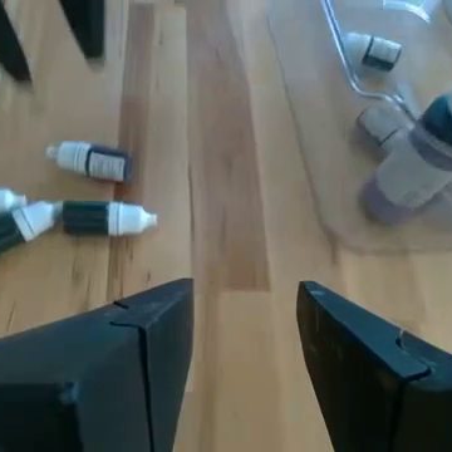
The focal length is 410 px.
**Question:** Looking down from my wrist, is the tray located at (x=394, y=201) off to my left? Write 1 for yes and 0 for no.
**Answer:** 0

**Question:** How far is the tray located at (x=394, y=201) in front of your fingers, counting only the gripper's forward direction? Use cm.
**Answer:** 13.6 centimeters

